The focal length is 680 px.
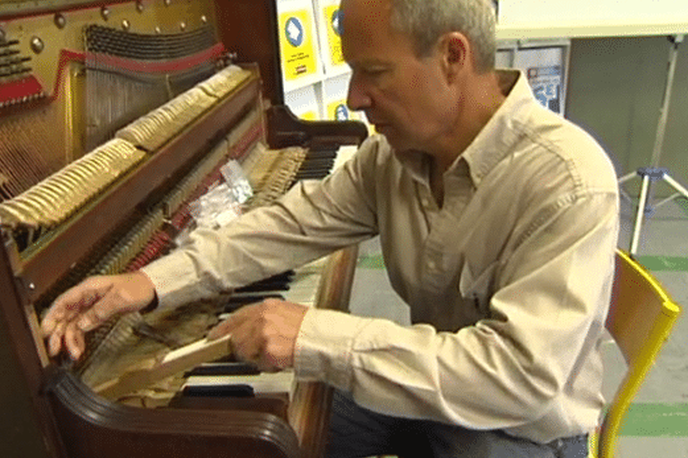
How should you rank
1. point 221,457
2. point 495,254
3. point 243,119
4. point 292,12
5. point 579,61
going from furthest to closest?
point 579,61 > point 292,12 > point 243,119 > point 495,254 > point 221,457

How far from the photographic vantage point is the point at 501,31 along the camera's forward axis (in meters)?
3.44

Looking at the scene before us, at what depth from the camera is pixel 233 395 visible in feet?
3.07

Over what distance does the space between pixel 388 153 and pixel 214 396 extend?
599 millimetres

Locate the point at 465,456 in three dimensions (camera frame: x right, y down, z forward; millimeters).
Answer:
(209, 391, 1180)

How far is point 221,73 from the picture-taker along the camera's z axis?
6.46ft

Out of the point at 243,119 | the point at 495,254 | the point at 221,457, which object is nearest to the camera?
the point at 221,457

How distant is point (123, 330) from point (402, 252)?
19.8 inches

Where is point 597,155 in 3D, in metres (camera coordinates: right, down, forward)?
(0.38, -0.11, 1.03)

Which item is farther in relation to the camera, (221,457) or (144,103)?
(144,103)

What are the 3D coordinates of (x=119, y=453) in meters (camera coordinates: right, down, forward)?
(-0.26, 0.26, 0.80)

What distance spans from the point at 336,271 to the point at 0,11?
78cm

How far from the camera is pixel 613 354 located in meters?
2.62

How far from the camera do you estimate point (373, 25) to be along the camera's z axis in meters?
0.99

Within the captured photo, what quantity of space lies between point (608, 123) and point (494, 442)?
338 centimetres

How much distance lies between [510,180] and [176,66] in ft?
3.38

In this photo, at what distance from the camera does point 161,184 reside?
1357 mm

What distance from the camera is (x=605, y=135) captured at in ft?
13.6

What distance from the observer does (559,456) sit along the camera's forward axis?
46.9 inches

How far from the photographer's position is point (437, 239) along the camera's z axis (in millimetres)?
1158

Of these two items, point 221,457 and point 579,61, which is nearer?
point 221,457

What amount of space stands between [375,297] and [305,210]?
5.57 ft

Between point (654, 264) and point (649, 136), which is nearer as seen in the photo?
point (654, 264)
